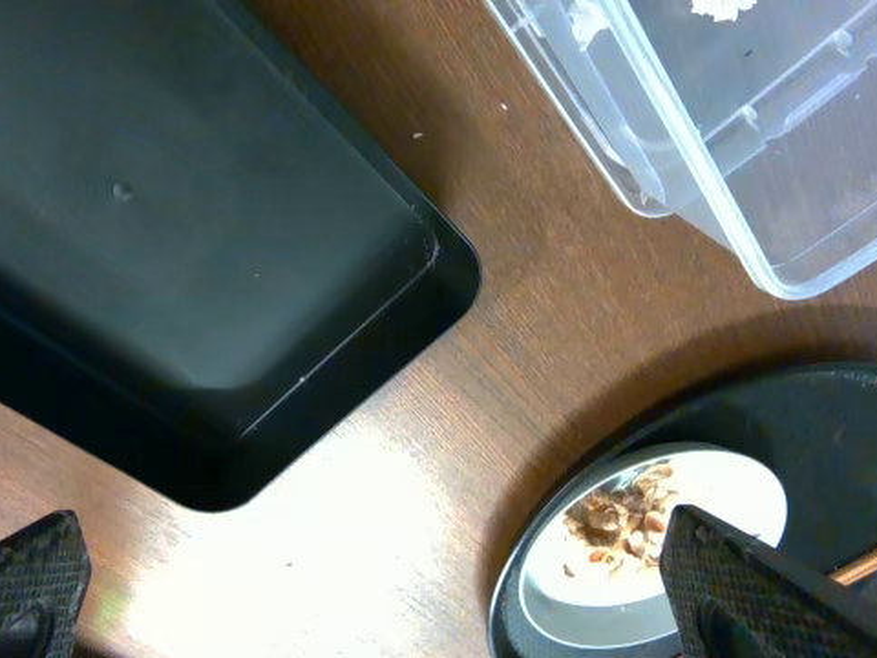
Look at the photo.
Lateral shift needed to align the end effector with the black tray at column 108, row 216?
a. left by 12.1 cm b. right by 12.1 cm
a
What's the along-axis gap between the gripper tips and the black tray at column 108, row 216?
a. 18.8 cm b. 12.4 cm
a
